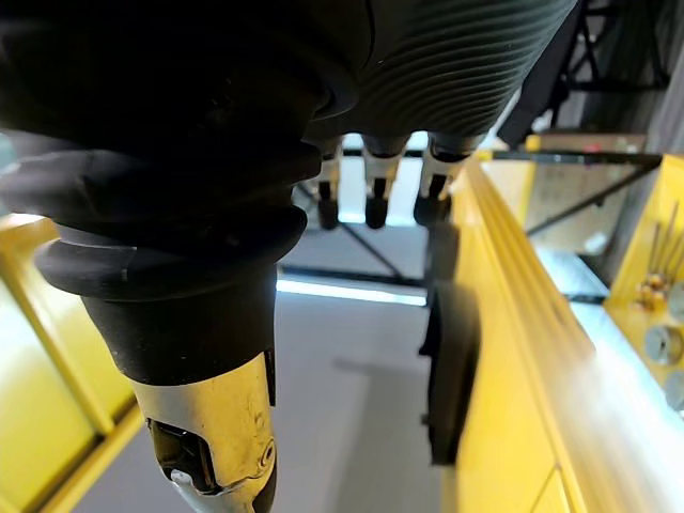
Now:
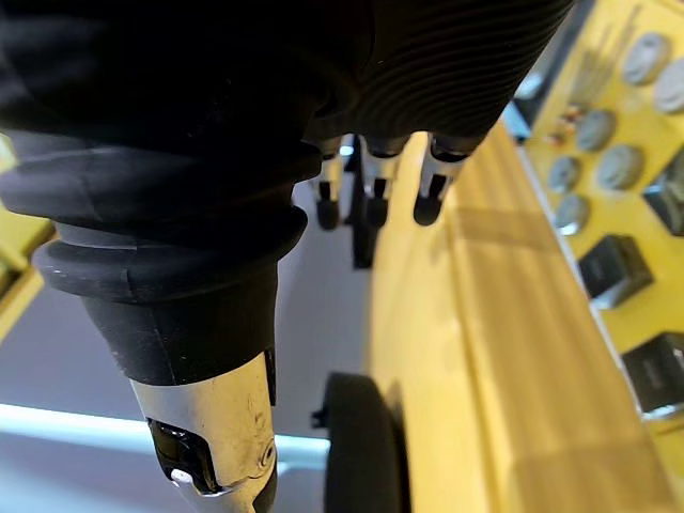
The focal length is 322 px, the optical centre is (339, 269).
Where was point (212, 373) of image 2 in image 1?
on the gripper
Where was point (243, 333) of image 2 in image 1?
on the gripper
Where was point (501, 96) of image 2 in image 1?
on the gripper
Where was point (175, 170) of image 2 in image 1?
on the gripper
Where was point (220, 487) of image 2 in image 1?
on the gripper
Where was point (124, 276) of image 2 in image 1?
on the gripper
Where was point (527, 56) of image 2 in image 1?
on the gripper
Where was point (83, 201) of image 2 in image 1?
on the gripper
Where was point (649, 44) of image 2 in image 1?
out of view
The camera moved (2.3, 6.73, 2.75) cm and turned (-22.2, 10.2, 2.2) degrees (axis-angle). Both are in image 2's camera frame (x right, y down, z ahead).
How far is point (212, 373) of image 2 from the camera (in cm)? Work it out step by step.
Same point in image 1: it moves with the camera, so can't triangulate
Depth: about 6.3 cm
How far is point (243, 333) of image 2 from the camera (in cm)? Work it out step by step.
Same point in image 1: it moves with the camera, so can't triangulate
Depth: about 6.4 cm
